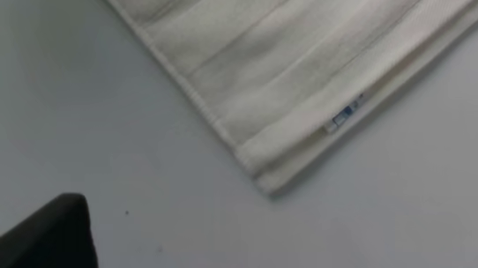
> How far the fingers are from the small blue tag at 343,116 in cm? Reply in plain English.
Straight-line range from the fingertips to the small blue tag at 343,116: 16.8 cm.
